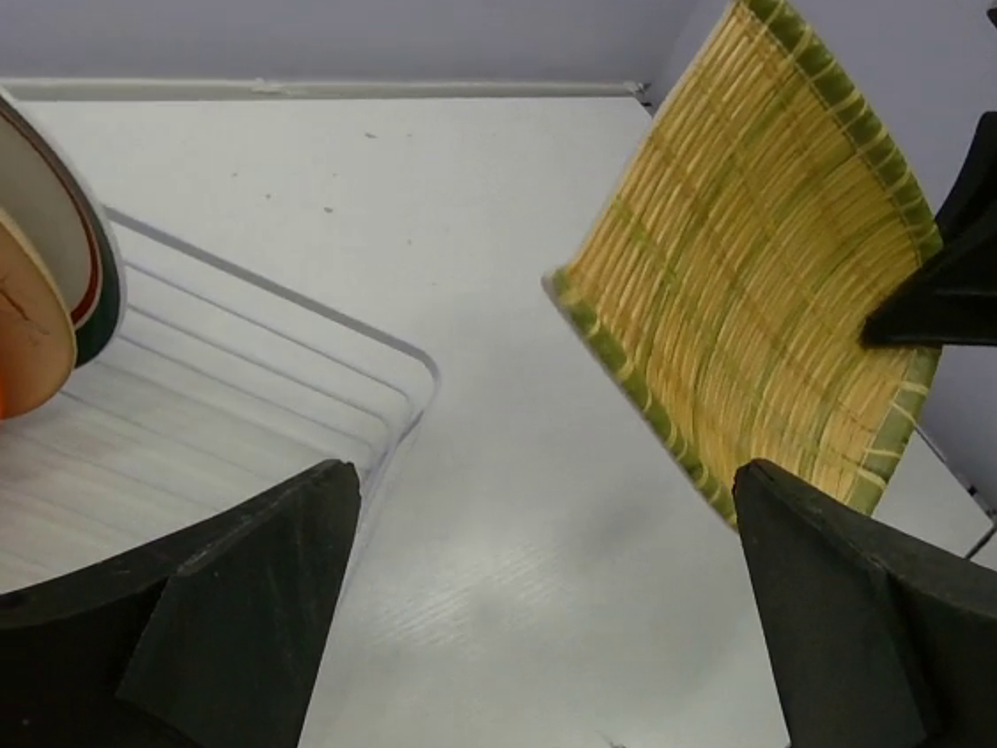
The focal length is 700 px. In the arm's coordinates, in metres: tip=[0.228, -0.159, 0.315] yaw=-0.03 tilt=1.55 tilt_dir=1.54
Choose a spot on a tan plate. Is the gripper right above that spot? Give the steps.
Tan plate: pixel (38, 334)
Going straight down, the gripper lands at: (331, 742)
Gap right in the picture ≈ -0.182 m
Gap up in the picture ≈ 0.143 m
Picture right, in the arm's axes = (cos(yaw), sin(yaw)) = (cos(-0.03), sin(-0.03)) = (1.000, -0.030)
Picture up, in the arm's axes = (-sin(yaw), cos(yaw)) = (0.030, 1.000)
Move = gap right × picture right + gap up × picture up = -0.182 × (1.000, -0.030) + 0.143 × (0.030, 1.000) = (-0.178, 0.148) m
Target = tip + move = (0.228, -0.159) + (-0.178, 0.148) = (0.050, -0.011) m
Distance to move = √((-0.178)² + 0.148²) = 0.231 m
Lined up (within 0.02 m)? 0.231 ≥ 0.02, so no
